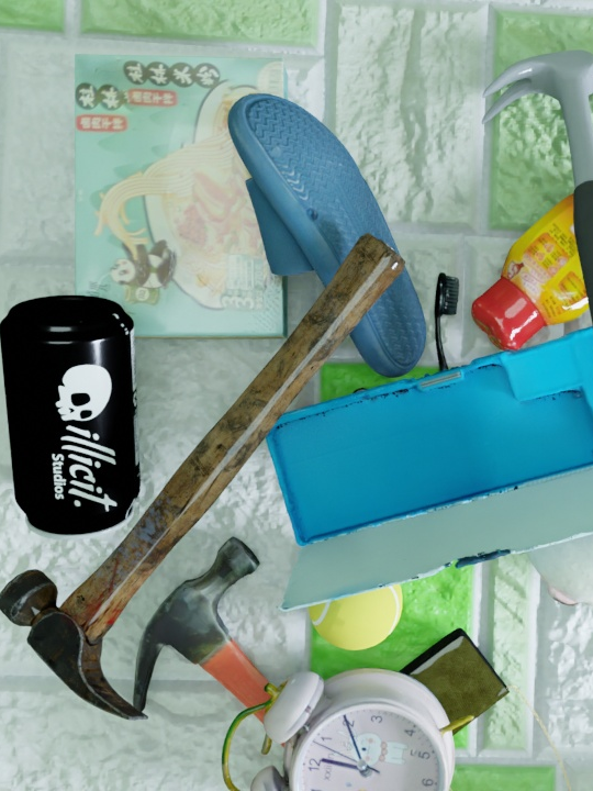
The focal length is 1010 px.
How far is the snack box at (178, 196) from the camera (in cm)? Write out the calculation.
Edge pixels: (175, 57), (175, 338)
Actual span ≈ 19.6 cm
Span in the image = 338 - 57 = 281 px
Depth = focal length * actual span / span in the image = 1010 * 19.6 / 281 = 70.4 cm
